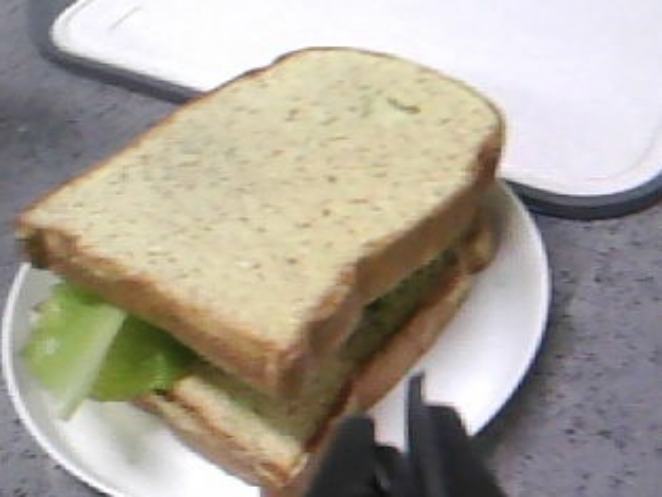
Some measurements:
> From where this photo was taken, how far away is the surface at [185, 195]? Tell me briefly.
Somewhere near 33.1 cm.
> If you stretched a string from the surface at [9, 455] straight to the surface at [185, 195], how long would it be? Tell me briefly.
approx 10.2 cm
> What's the range from the camera to the surface at [288, 15]? Tell me briefly.
Maybe 50.7 cm.
> How far away from the viewer does the surface at [212, 231] sit? Tell me briefly.
Roughly 31.6 cm.
> Compute the depth of the surface at [9, 455] in camera coordinates. Tell me briefly.
About 34.6 cm.
